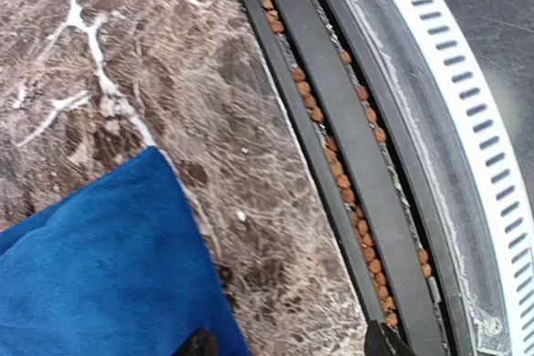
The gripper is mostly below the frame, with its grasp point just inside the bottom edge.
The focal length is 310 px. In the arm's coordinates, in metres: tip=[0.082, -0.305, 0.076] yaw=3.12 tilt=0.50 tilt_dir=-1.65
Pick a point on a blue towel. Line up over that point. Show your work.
Blue towel: pixel (110, 279)
Spot straight below the gripper: (287, 287)
Offset right in the picture: about -0.099 m
Offset up in the picture: about 0.003 m
Picture right, in the arm's axes = (cos(yaw), sin(yaw)) = (cos(3.12), sin(3.12)) = (-1.000, 0.022)
Picture up, in the arm's axes = (-sin(yaw), cos(yaw)) = (-0.022, -1.000)
Move = offset right * picture right + offset up * picture up = -0.099 * (-1.000, 0.022) + 0.003 * (-0.022, -1.000) = (0.099, -0.005) m
Target = tip + move = (0.082, -0.305) + (0.099, -0.005) = (0.181, -0.310) m
Length of the move = sqrt(0.099^2 + (-0.005)^2) = 0.099 m
Lined up to begin with (within 0.02 m)? 0.099 >= 0.02, so no
